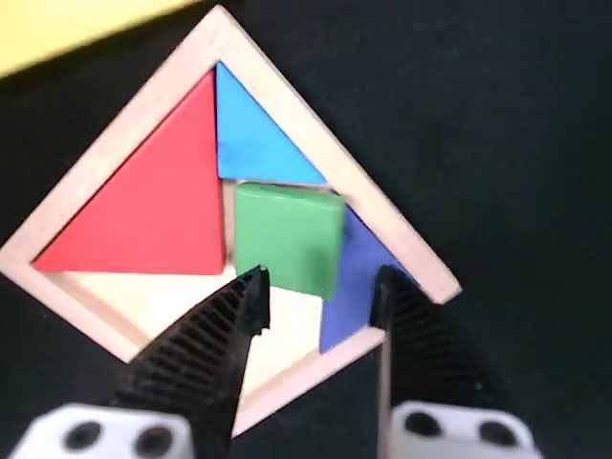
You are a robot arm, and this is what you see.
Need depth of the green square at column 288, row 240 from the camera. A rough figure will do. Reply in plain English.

The depth is 147mm.

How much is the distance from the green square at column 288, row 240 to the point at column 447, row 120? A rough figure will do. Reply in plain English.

Just about 66mm.

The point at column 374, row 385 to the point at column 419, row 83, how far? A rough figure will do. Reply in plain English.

The distance is about 130mm.

